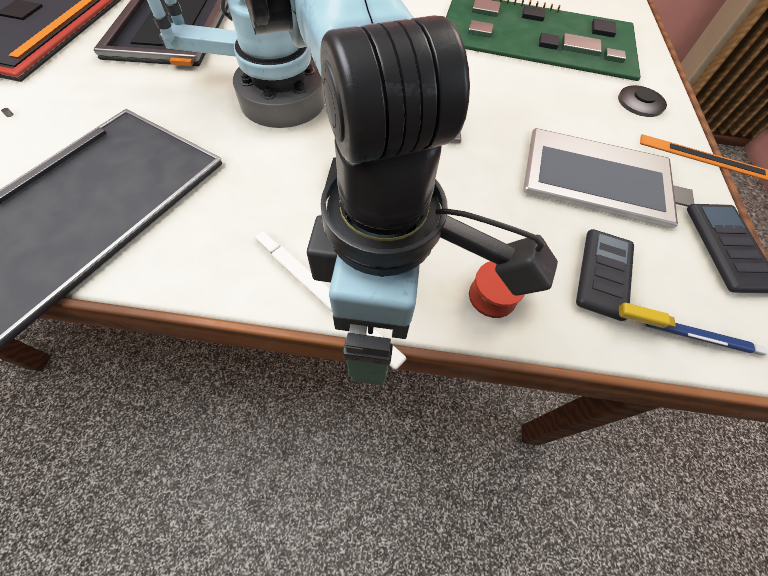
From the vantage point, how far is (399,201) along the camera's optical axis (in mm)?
174

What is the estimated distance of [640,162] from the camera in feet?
2.108

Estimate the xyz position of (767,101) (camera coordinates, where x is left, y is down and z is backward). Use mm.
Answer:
(-1659, -807, -1625)

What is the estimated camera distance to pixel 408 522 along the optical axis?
101.3 centimetres

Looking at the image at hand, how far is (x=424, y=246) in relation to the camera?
0.638 ft

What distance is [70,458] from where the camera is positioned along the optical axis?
1055 millimetres

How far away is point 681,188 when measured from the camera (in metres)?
0.628

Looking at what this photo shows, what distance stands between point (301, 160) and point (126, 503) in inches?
40.82

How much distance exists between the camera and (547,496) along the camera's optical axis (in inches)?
41.62

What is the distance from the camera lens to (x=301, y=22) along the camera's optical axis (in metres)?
0.172

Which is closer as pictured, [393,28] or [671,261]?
[393,28]

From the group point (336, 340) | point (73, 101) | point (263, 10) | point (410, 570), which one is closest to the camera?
point (263, 10)

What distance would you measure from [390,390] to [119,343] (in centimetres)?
89.4

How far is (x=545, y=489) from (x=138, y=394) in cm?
123.5

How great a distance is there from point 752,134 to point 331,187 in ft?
8.049

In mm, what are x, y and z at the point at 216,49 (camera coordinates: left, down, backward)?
(289, -411, -648)

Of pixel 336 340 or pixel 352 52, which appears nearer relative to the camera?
pixel 352 52

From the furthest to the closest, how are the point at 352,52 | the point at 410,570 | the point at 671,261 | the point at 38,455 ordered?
the point at 38,455, the point at 410,570, the point at 671,261, the point at 352,52

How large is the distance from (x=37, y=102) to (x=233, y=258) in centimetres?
52.2

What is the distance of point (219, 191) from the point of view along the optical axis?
0.589 m

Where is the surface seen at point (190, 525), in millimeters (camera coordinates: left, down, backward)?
(510, 626, -989)

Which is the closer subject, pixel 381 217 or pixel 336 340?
pixel 381 217

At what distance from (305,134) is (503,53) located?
477 mm
